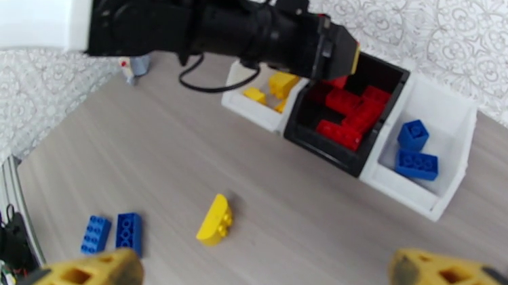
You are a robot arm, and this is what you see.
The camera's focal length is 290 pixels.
Which direction in the picture, left or right, would the blue lego at (98,227) travel if it were pushed directly toward the gripper?
right

So that the arms' paths don't cross, which object should the right-hand arm in the image handle, the blue lego at (98,227) or the curved yellow lego at (213,229)?
the curved yellow lego

